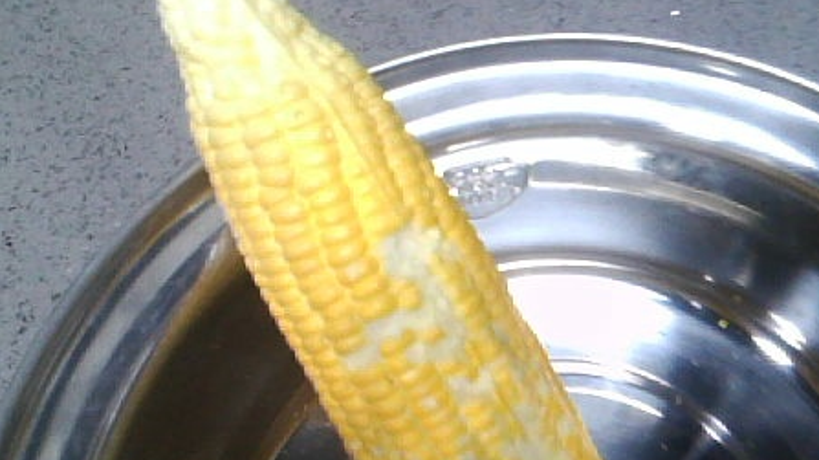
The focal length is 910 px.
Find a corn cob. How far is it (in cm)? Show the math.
Location: (446, 398)
Opposite edges: (292, 343), (477, 239)
Span in pixels = sqrt((477 - 292)^2 + (343 - 239)^2) = 212 px
True span ≈ 4.4 cm
Distance from the camera = focal length * true span / span in pixels = 910 * 4.4 / 212 = 18.9 cm
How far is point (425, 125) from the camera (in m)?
0.23
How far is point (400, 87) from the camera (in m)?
0.22
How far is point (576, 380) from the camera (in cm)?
28.2
